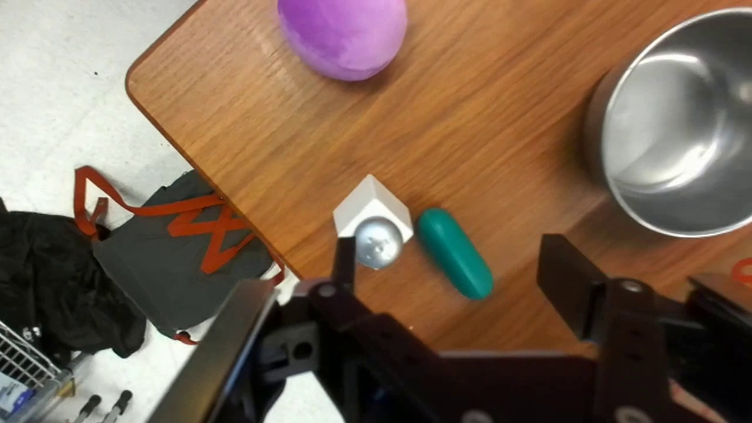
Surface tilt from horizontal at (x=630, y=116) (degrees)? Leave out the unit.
3
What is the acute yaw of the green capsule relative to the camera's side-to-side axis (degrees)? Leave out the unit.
51
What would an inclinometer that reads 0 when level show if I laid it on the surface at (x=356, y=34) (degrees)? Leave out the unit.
14
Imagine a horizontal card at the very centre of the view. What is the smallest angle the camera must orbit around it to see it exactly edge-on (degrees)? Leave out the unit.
76
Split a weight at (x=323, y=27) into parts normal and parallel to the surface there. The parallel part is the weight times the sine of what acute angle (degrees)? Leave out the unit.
17
